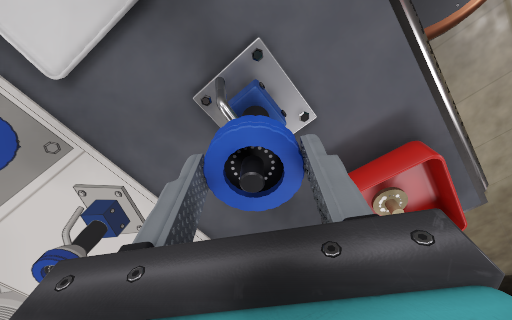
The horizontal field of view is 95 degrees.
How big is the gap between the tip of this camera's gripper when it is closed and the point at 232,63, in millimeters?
120

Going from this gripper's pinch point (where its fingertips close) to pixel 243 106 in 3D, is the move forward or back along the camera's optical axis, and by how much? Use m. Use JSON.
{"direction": "forward", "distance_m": 0.061}

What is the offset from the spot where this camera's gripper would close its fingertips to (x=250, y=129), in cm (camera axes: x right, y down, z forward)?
(-0.1, -1.5, -2.8)

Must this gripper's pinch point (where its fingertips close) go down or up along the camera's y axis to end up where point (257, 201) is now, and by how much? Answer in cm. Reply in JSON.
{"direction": "down", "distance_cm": 2.7}

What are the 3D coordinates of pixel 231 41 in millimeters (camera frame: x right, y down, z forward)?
(-23, -112, 223)

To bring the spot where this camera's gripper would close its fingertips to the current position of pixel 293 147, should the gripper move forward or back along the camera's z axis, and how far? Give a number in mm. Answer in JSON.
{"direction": "back", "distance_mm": 23}

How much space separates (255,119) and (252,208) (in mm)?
57

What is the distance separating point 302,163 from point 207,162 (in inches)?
2.13

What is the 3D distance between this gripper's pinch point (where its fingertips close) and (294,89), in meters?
0.118

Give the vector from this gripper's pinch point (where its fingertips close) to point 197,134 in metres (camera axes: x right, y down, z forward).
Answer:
(-0.065, -0.028, 0.118)

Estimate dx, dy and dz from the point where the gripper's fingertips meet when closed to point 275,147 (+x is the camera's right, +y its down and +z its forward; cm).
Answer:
(1.2, -0.6, -2.3)

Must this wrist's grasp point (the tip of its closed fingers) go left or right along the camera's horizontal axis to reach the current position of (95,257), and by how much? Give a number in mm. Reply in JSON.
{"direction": "left", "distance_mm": 46}

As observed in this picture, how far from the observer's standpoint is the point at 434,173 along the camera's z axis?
277 mm

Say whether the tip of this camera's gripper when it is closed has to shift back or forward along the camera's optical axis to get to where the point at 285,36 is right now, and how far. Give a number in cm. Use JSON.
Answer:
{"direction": "forward", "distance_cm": 6.8}

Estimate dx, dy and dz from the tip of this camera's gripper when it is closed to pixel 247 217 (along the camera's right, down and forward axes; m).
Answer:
(-0.010, 0.082, 0.179)

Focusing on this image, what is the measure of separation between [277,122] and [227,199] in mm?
57

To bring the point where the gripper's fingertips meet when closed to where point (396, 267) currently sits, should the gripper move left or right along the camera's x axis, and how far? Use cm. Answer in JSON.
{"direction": "right", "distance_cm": 3.1}

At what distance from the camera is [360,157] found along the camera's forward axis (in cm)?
28.3

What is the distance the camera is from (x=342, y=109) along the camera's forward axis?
0.835 ft

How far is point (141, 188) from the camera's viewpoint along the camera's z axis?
301 millimetres
